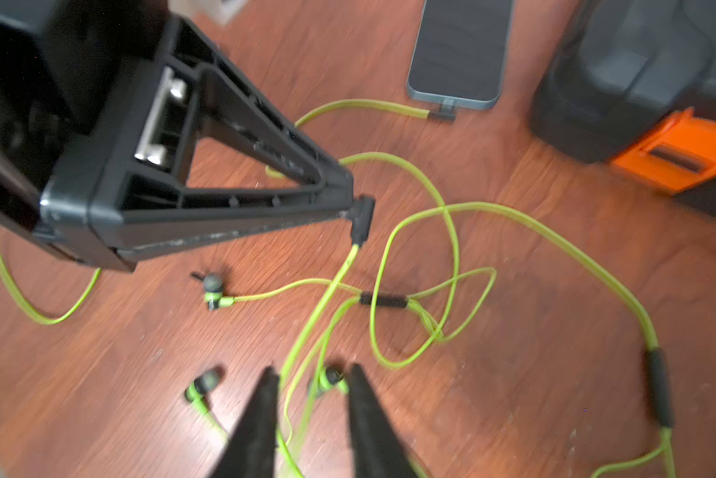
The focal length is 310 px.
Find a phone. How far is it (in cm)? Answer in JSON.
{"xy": [456, 69], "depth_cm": 24.5}
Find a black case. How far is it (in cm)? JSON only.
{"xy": [664, 46], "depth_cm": 15.1}
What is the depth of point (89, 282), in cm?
24.5
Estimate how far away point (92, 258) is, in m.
0.108
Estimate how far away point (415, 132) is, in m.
0.241
